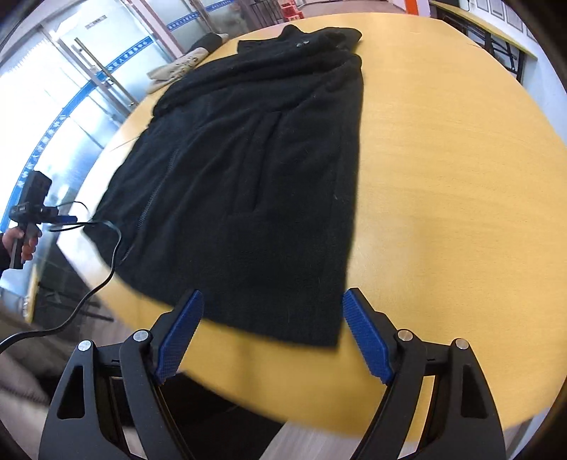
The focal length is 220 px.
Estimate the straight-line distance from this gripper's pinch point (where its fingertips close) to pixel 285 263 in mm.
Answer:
28

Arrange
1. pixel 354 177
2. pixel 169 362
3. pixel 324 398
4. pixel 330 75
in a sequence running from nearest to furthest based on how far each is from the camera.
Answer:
pixel 169 362, pixel 324 398, pixel 354 177, pixel 330 75

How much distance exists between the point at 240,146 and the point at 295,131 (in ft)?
0.196

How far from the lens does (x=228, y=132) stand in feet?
0.776

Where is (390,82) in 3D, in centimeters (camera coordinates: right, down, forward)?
(14.0, -18.2, 19.1)

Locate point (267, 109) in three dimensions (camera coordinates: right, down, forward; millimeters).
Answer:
(-8, -146, 230)

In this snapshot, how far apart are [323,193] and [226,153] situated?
11.6cm

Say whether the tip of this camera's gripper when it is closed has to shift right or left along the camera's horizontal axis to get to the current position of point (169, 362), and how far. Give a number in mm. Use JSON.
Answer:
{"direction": "left", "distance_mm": 39}

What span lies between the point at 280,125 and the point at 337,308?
7.15 inches

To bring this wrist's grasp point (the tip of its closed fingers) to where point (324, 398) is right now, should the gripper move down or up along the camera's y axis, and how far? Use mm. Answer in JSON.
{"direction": "down", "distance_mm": 66}

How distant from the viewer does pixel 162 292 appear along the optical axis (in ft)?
0.611

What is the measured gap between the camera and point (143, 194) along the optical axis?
0.271 m

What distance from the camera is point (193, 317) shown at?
3.63 inches

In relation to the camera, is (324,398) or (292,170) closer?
(324,398)

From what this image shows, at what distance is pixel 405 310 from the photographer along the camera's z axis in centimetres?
10.5

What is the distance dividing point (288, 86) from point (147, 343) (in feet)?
0.982

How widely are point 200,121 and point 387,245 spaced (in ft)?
0.956

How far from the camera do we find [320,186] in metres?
0.167

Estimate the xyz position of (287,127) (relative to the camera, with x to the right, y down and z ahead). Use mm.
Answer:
(13, -107, 202)

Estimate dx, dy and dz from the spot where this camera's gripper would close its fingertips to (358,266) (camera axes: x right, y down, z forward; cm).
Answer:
(5.1, -1.6, 0.1)

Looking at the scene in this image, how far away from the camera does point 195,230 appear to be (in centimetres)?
19.5

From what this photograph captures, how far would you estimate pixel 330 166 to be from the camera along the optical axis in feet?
0.560

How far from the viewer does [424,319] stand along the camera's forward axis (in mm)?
98

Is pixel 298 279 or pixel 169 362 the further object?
pixel 298 279

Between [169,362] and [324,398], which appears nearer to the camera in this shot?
[169,362]

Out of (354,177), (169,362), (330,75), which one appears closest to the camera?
(169,362)

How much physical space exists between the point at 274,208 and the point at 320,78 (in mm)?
196
